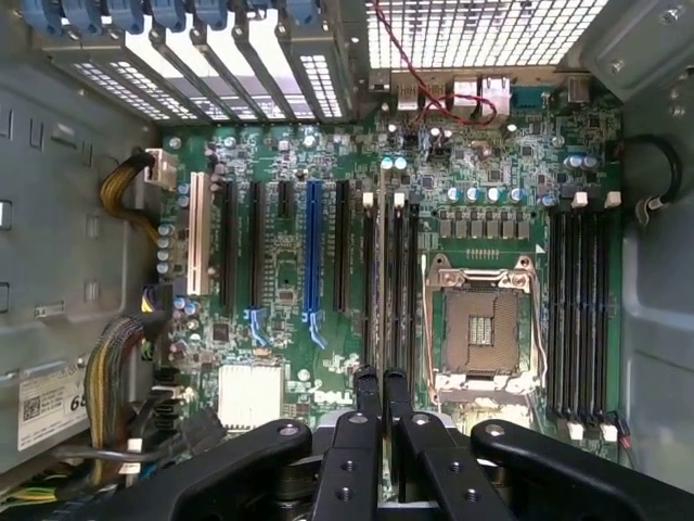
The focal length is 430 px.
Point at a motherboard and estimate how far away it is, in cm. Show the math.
Location: (439, 250)
Endpoints: (158, 262), (619, 273)
Size in the image = sqrt((619 - 158)^2 + (273 - 262)^2) = 461 px
Physical size: about 31.8 cm
Distance = focal length * physical size / size in the image = 430 * 31.8 / 461 = 29.7 cm
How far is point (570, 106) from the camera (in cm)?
27.4
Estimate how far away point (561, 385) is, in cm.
28.4
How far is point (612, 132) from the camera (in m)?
0.286
